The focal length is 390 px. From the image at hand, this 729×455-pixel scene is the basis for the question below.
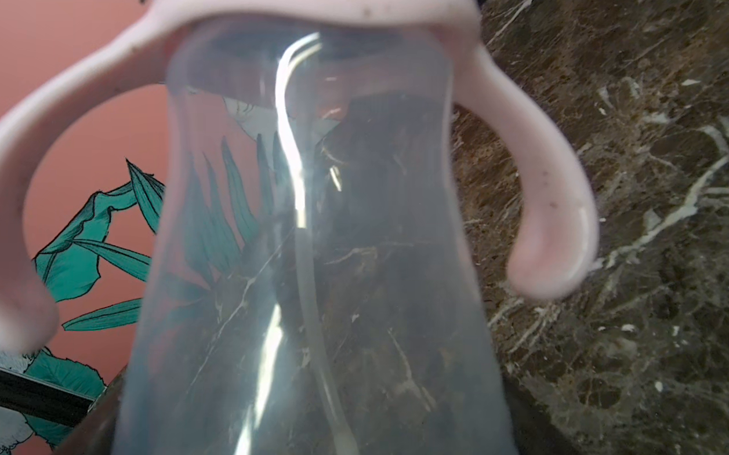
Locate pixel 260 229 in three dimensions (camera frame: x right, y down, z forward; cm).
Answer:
(-1.7, 0.0, 6.2)

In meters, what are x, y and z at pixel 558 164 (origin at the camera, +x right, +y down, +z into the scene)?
(0.040, -0.013, 0.088)

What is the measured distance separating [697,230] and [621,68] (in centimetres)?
14.0

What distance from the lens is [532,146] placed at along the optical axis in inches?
3.47

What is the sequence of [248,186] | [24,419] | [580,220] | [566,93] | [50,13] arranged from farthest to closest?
1. [24,419]
2. [50,13]
3. [566,93]
4. [580,220]
5. [248,186]

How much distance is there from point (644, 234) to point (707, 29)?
0.158 meters

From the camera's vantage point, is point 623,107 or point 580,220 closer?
point 580,220

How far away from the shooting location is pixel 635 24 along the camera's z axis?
13.40 inches

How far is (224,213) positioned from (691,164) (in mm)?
307

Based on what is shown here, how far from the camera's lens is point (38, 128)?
0.198ft

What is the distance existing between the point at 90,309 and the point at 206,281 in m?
0.639

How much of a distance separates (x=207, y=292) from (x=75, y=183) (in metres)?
0.546

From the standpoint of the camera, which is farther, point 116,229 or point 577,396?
point 116,229

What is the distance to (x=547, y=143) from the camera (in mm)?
87

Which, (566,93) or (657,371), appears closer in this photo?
(657,371)

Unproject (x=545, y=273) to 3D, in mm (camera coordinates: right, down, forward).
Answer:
(39, 9, 95)

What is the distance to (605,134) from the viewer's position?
0.313 m

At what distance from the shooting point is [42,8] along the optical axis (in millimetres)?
370

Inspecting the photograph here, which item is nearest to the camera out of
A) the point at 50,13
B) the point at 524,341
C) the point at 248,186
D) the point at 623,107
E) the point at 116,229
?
the point at 248,186

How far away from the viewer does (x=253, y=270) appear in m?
0.062

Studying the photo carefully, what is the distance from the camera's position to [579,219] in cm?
9.1

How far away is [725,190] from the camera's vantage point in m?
0.257

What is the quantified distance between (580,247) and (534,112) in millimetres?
29
